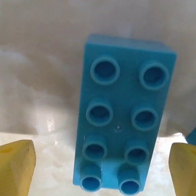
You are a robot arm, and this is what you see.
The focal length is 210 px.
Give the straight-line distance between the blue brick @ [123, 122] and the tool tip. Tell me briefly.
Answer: Measured at the fingertips, my distance to the blue brick @ [123, 122] is 1.0 in.
